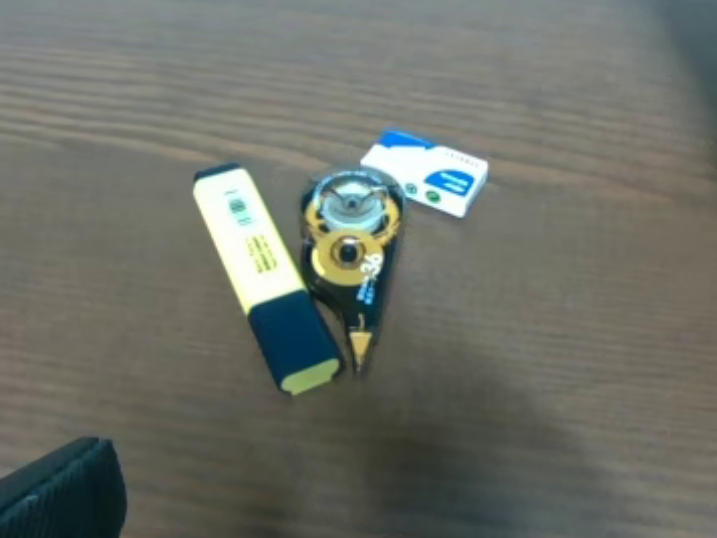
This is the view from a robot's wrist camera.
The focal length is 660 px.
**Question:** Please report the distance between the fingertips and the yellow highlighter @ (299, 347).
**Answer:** 14.6 centimetres

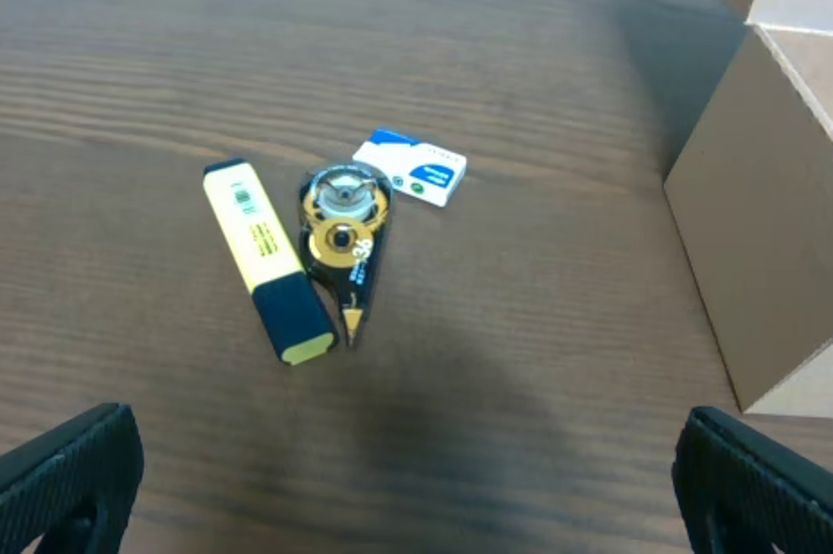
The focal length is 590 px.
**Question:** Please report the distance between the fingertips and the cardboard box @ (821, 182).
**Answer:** 18.5 centimetres

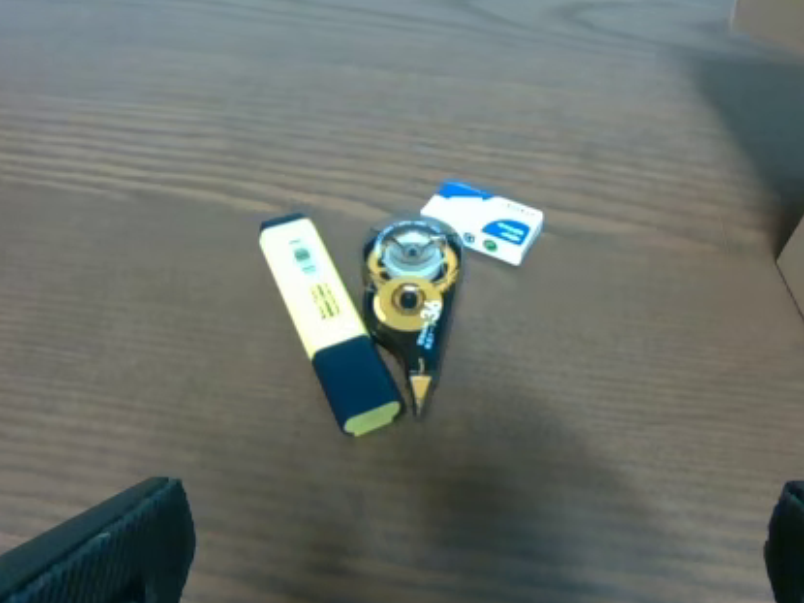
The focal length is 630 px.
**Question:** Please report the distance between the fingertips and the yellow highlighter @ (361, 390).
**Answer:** 14.6 centimetres

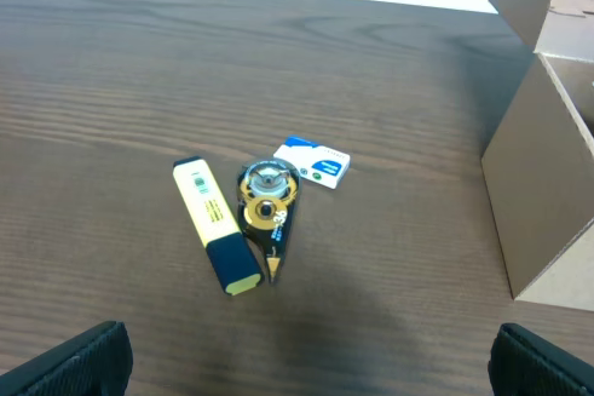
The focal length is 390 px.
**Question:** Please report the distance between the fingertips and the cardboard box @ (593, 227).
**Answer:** 17.2 centimetres

